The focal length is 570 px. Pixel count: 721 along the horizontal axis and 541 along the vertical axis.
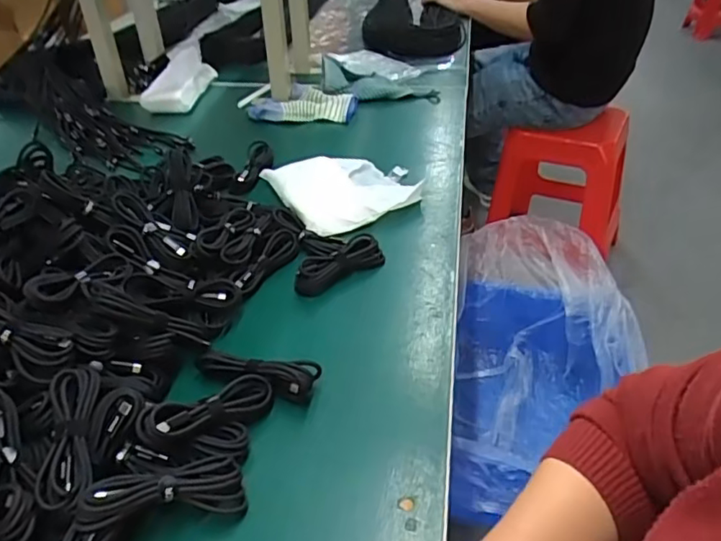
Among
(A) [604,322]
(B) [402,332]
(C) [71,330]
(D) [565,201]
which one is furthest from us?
(D) [565,201]

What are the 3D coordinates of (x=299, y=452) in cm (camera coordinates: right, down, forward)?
(-4.9, 14.8, 46.6)

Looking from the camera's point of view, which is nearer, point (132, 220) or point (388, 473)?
point (388, 473)

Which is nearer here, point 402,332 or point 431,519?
point 431,519

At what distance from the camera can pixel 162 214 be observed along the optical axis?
669 mm

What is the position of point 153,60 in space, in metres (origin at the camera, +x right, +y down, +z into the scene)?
(-0.437, -0.445, 1.207)

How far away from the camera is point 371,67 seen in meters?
1.254

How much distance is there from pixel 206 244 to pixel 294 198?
151 millimetres

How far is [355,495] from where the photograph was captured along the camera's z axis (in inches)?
17.12

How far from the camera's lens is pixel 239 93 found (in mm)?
1049

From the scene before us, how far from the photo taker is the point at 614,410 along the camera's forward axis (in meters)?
0.390

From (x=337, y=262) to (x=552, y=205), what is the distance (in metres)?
1.795

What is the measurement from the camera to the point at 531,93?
1.698 m

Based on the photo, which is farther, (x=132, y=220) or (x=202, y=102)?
(x=202, y=102)

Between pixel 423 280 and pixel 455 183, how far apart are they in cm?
24.2

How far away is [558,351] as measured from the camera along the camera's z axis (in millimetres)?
1519

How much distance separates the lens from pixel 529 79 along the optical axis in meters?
1.666

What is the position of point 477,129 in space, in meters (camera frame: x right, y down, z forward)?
(0.382, -0.461, 1.881)

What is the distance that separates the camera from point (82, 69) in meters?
1.138

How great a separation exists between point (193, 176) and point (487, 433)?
970 mm

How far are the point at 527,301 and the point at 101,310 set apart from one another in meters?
1.210

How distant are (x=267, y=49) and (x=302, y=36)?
0.474 feet

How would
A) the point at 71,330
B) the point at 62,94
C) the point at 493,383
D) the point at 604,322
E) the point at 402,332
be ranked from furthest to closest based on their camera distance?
1. the point at 493,383
2. the point at 604,322
3. the point at 62,94
4. the point at 402,332
5. the point at 71,330
